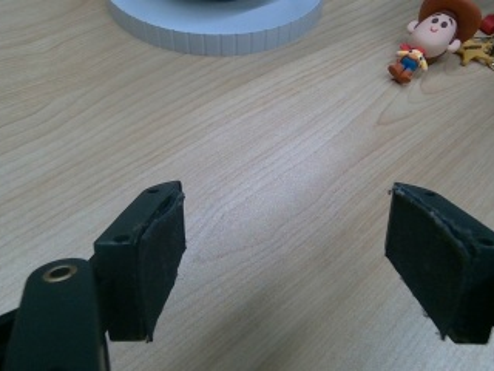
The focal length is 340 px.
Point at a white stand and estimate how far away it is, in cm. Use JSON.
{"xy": [206, 27], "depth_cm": 21.7}
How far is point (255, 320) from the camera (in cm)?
13.1
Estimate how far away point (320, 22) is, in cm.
25.2
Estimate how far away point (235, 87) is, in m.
0.206
